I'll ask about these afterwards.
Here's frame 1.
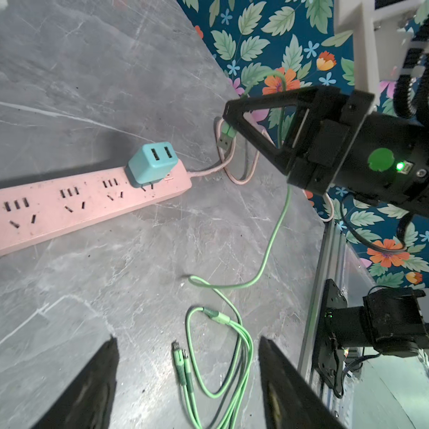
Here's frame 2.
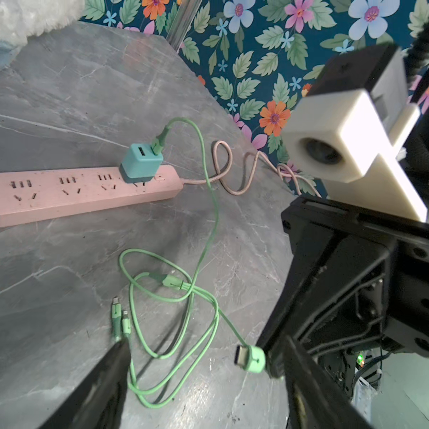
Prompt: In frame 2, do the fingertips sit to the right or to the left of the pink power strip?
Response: right

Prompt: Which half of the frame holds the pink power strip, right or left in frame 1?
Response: left

